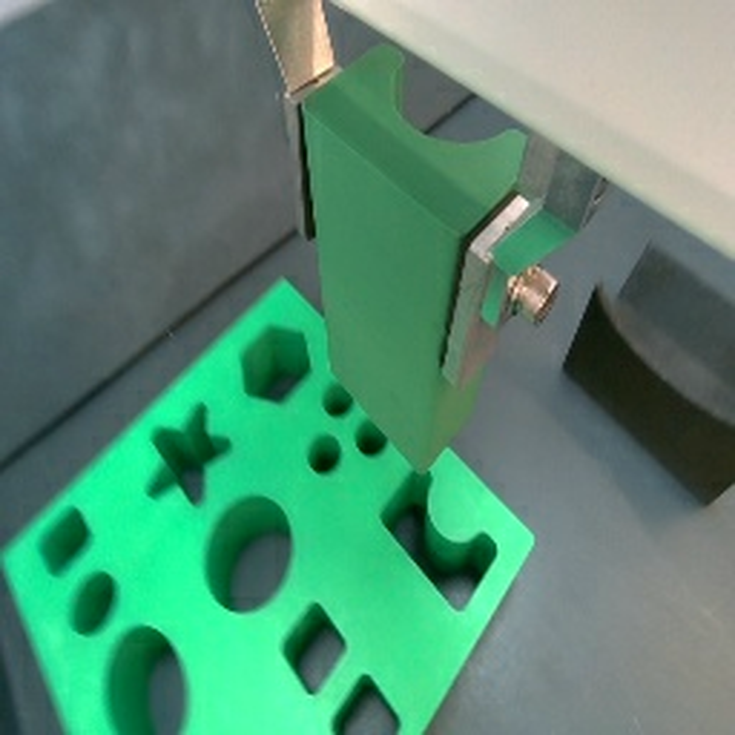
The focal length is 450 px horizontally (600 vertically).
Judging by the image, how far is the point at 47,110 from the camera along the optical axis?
0.344 meters

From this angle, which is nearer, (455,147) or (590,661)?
(455,147)

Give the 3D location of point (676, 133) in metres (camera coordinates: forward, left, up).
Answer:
(0.061, -0.043, 0.024)

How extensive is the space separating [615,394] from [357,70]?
11.11 inches

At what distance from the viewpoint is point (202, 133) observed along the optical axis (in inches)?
15.68

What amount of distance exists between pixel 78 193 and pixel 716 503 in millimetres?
508

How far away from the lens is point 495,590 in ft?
0.809

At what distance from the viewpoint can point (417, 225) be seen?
0.377 feet

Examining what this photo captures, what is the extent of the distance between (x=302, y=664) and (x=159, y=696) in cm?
9.1

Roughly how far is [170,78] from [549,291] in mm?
385

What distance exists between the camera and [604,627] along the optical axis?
0.918 ft

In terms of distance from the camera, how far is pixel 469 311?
116 mm

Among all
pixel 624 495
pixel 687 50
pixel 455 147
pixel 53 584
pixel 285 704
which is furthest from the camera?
pixel 624 495

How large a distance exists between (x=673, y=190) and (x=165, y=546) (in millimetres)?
279

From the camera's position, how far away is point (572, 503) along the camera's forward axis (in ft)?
1.032

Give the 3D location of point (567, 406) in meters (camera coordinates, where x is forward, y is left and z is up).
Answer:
(0.348, -0.162, -0.021)

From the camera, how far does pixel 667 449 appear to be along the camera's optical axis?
312 mm

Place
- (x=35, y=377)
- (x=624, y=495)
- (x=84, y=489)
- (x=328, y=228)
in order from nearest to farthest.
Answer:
(x=328, y=228) → (x=84, y=489) → (x=624, y=495) → (x=35, y=377)

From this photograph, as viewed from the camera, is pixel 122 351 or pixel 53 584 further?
pixel 122 351

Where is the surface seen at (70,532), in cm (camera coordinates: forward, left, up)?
(29.1, 18.9, -7.9)

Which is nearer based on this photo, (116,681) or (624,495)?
(116,681)

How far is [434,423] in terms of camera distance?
0.535 feet

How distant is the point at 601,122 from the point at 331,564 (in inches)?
8.99
